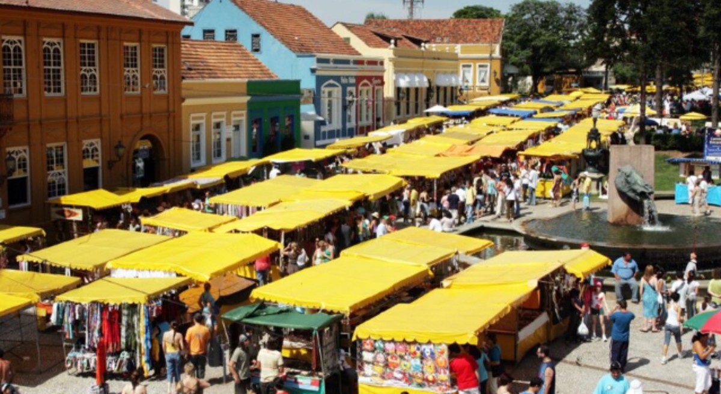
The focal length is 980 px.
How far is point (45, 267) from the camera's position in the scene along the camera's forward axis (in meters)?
21.3

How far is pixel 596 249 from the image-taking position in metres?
24.1

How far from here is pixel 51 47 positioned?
2844 cm

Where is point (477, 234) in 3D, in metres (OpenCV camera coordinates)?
(3.59, 1.16, 30.14)

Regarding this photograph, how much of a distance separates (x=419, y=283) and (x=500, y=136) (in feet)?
74.0

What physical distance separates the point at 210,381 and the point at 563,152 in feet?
74.4

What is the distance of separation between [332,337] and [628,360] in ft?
18.4

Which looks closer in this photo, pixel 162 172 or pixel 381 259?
pixel 381 259

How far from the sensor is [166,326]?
17.2 m

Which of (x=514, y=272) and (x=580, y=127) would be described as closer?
(x=514, y=272)

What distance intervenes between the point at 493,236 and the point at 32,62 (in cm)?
1443

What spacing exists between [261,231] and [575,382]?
9.76 metres

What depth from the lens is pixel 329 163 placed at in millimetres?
40062

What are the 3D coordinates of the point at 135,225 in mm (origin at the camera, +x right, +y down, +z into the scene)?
(-6148, 772, 26797)

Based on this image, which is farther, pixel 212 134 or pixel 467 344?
pixel 212 134

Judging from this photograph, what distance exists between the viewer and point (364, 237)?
88.5 feet

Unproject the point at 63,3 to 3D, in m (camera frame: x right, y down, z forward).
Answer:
(-8.70, -5.66, 28.77)

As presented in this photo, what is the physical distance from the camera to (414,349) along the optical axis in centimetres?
1484

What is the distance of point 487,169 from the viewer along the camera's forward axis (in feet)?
119

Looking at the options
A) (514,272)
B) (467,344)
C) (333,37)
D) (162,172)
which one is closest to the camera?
(467,344)

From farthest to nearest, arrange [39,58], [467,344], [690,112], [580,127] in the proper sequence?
[690,112]
[580,127]
[39,58]
[467,344]

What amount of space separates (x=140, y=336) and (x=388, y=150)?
72.7 feet

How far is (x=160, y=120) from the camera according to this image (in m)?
33.6
